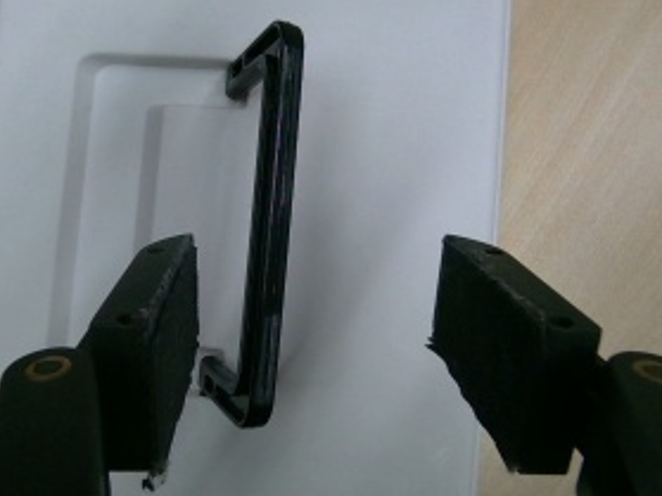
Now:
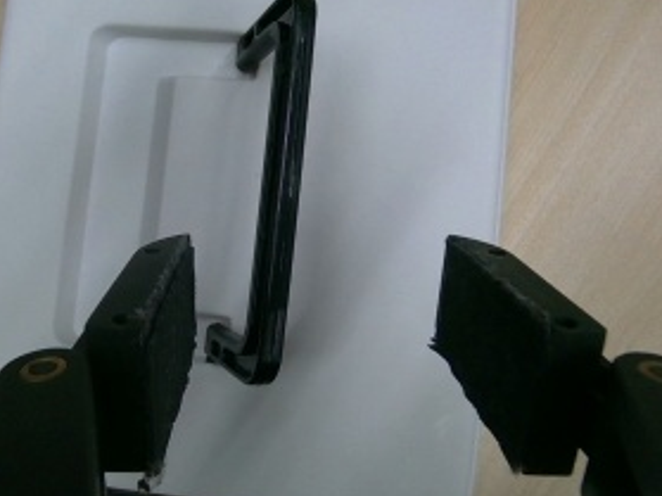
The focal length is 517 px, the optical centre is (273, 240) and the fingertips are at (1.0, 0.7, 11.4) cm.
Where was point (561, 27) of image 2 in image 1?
[556, 45]
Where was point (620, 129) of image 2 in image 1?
[618, 149]
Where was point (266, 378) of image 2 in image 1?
[261, 419]
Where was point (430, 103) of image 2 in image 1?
[423, 125]
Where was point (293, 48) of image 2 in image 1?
[280, 80]
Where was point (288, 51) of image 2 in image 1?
[276, 82]
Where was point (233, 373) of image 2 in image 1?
[226, 413]
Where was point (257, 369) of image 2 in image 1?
[251, 408]
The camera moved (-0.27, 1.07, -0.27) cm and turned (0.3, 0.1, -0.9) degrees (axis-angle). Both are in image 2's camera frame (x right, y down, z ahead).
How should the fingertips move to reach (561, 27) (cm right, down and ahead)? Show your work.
In image 1: (556, 45)
Lens distortion: small
Corrected for the turn = (556, 45) rotated by (-0.3, -0.1, 0.9) degrees = (557, 53)
Disparity in y = 53 - 27 = 26 px
Pixels from centre = 53 - 240 = -187 px
Depth = (focal length × move down - pixels from centre × move ahead) / disparity = (517 × 1.07 - (-187) × (-0.27)) / 26 = (553.19 - 50.49) / 26 = 502.7 / 26 = 19.3 cm
Right of the camera ≈ 10.9 cm
Down from the camera ≈ -8.0 cm
From the fingertips = (right, down, depth) - fingertips = (10.9, -8.0, 19.3) - (1.0, 0.7, 11.4) = (9.9, -8.7, 7.9) cm
Between the fingers? no
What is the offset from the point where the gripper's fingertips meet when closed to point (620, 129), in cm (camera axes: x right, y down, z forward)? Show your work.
In image 1: (618, 149)
Lens distortion: small
Corrected for the turn = (618, 149) rotated by (-0.3, -0.1, 0.9) degrees = (618, 157)
Disparity in y = 157 - 129 = 28 px
Pixels from centre = 157 - 240 = -83 px
Depth = (focal length × move down - pixels from centre × move ahead) / disparity = (517 × 1.07 - (-83) × (-0.27)) / 28 = (553.19 - 22.41) / 28 = 530.78 / 28 = 19.0 cm
Right of the camera = (x - centre x) × depth / focal length = (620 - 273) × 19.0 / 517 = 12.8 cm
Down from the camera = (y - centre y) × depth / focal length = (129 - 240) × 19.0 / 517 = -4.1 cm
From the fingertips = (right, down, depth) - fingertips = (12.8, -4.1, 19.0) - (1.0, 0.7, 11.4) = (11.8, -4.8, 7.6) cm
Between the fingers? no
